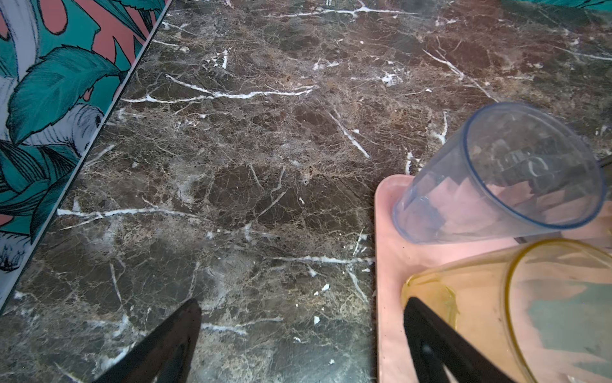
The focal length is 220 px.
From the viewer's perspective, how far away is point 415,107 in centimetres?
33.1

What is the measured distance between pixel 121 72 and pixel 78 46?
0.075 m

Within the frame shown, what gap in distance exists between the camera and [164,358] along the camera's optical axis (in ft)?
0.237

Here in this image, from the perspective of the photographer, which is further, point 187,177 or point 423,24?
point 423,24

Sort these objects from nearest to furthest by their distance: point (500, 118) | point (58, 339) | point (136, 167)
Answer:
1. point (500, 118)
2. point (58, 339)
3. point (136, 167)

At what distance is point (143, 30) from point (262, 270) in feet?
1.607

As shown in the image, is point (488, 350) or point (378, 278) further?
point (378, 278)

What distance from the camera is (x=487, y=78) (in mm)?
358

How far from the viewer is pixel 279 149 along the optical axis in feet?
0.967

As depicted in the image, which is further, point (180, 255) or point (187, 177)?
point (187, 177)

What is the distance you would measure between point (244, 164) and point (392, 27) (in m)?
0.355

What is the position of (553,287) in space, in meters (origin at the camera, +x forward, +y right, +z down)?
(0.146, 0.158, 0.057)

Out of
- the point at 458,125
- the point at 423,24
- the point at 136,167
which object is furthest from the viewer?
the point at 423,24

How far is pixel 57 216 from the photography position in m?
0.250

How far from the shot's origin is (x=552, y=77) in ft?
1.197

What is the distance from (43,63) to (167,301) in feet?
1.053

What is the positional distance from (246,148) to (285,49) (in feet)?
0.609

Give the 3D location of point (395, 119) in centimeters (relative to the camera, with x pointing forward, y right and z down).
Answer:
(32.1, 13.1, -9.9)

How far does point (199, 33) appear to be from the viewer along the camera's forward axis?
1.189ft

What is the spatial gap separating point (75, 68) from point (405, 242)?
1.637 ft

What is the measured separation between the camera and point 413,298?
0.307 ft

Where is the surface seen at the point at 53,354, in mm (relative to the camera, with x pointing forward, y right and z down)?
(207, -244, 148)

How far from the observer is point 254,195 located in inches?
10.68
